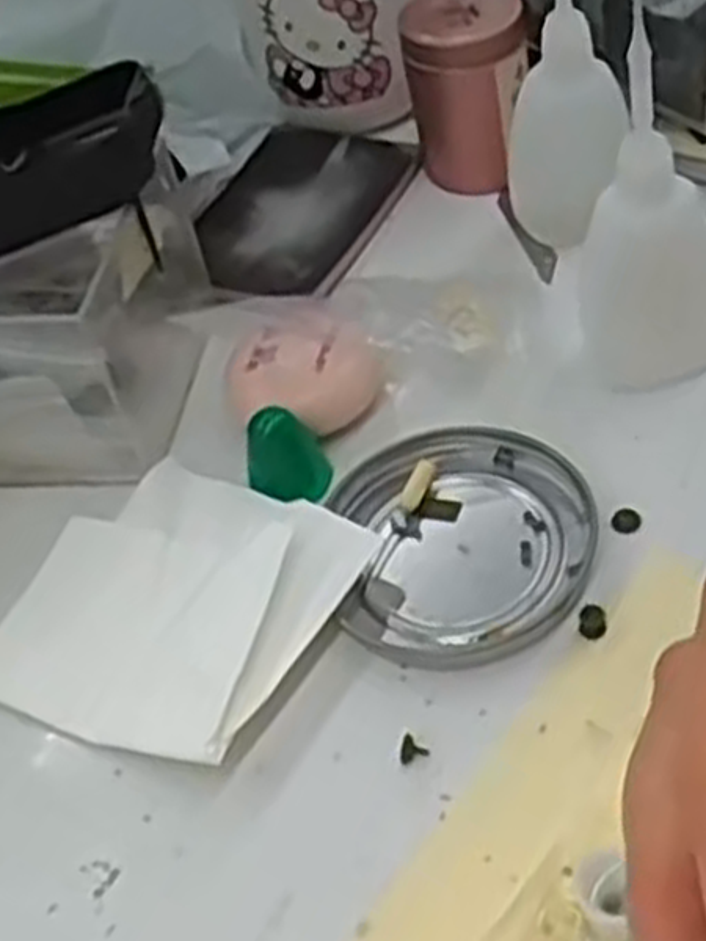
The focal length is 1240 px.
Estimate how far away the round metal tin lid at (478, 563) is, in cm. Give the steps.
Endpoints: (328, 509), (597, 511)
Real size ≈ 7.6 cm
Size in the image = √((597 − 328)² + (511 − 509)²) = 269 px
Distance = focal length × real size ÷ size in the image = 1240 × 7.6 ÷ 269 = 35.0 cm
